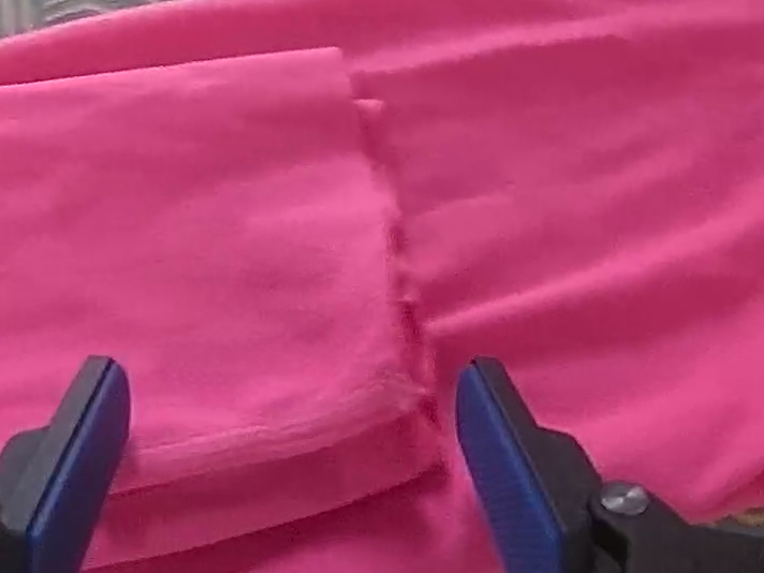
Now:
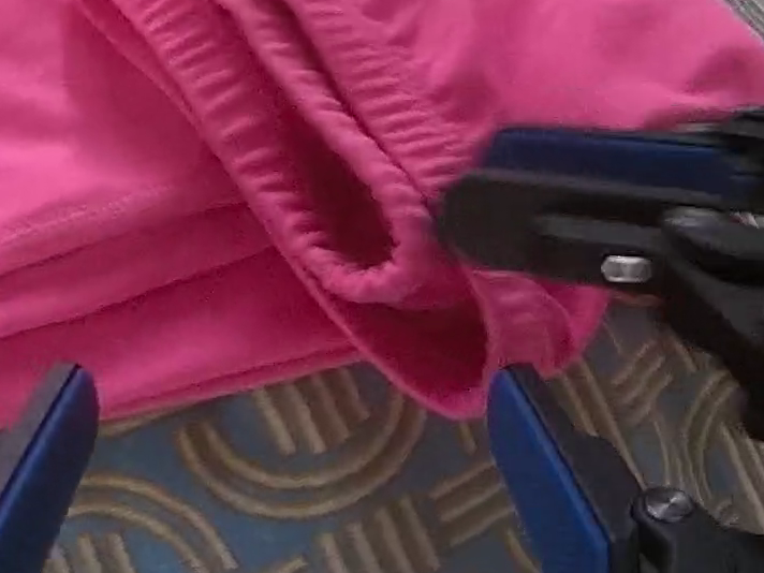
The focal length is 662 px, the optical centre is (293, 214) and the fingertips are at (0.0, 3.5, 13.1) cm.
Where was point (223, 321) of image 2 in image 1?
[308, 571]
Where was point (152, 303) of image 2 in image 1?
[230, 548]
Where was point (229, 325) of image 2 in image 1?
out of view
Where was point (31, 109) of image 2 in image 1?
[102, 308]
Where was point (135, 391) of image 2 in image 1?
out of view
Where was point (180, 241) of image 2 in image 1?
[263, 488]
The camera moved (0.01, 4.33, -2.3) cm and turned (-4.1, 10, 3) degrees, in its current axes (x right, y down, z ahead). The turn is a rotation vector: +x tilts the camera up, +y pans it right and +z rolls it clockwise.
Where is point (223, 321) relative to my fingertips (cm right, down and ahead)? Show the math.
Match in image 1: (308, 571)
Lens distortion: too large to triangulate
Estimated depth ~ 15.0 cm
Right of the camera = (x - centre x) * depth / focal length = (223 - 293) * 15.0 / 662 = -1.6 cm
Down from the camera = (y - centre y) * depth / focal length = (321 - 214) * 15.0 / 662 = 2.4 cm
Offset = (right, down, depth) - fingertips = (-1.6, 2.4, 15.0) - (0.0, 3.5, 13.1) = (-1.6, -1.1, 1.9) cm
Is that point where the fingertips would close? no
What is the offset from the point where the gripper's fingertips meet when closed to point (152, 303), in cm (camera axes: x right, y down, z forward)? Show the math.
Match in image 1: (230, 548)
Lens distortion: too large to triangulate
Estimated depth ~ 14.9 cm
Right of the camera = (x - centre x) * depth / focal length = (152 - 293) * 14.9 / 662 = -3.2 cm
Down from the camera = (y - centre y) * depth / focal length = (303 - 214) * 14.9 / 662 = 2.0 cm
Offset = (right, down, depth) - fingertips = (-3.2, 2.0, 14.9) - (0.0, 3.5, 13.1) = (-3.2, -1.5, 1.8) cm
Is that point where the fingertips would close? no
